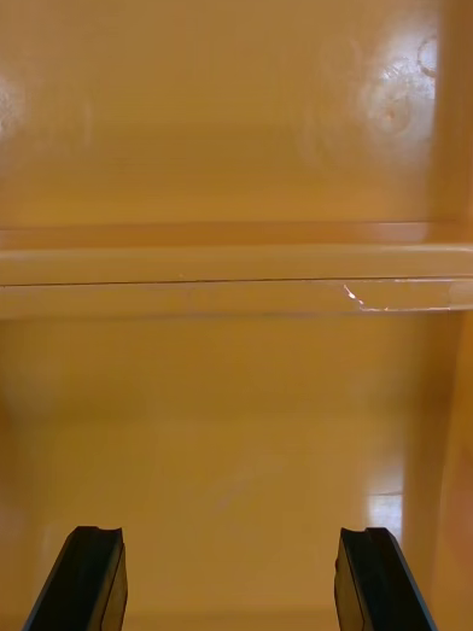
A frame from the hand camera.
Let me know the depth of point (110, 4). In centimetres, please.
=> 23.3
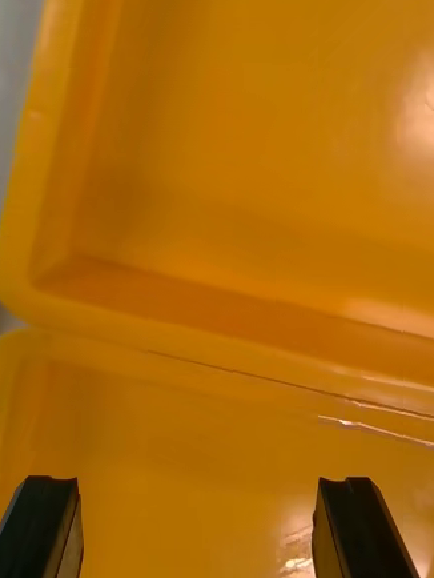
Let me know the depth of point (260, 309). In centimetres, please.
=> 28.9
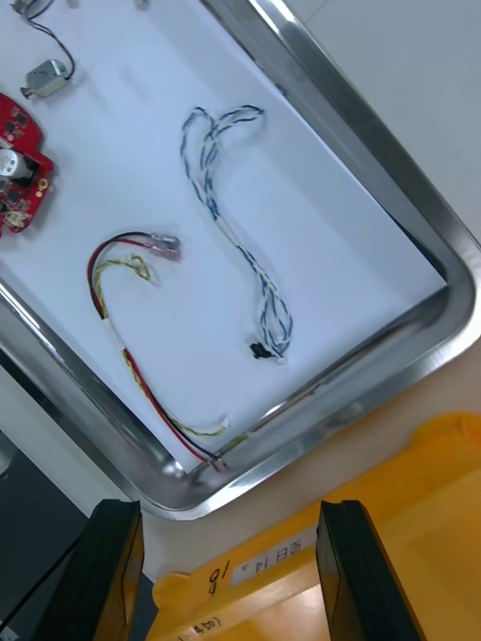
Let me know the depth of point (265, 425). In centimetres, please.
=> 25.9
